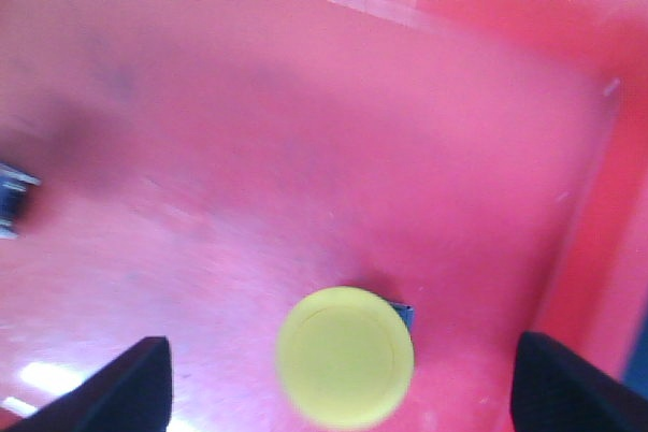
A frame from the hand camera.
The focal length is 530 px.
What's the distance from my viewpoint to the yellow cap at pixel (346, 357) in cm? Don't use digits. Fifteen centimetres.
